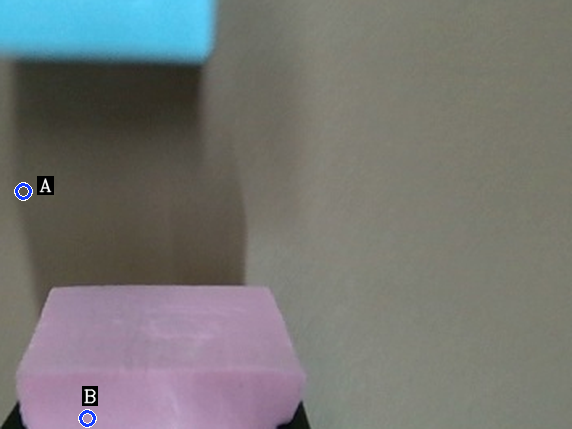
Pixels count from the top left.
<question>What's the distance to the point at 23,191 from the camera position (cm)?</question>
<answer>19cm.</answer>
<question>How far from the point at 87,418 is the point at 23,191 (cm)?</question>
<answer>10cm.</answer>
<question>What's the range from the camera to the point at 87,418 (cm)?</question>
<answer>12cm.</answer>
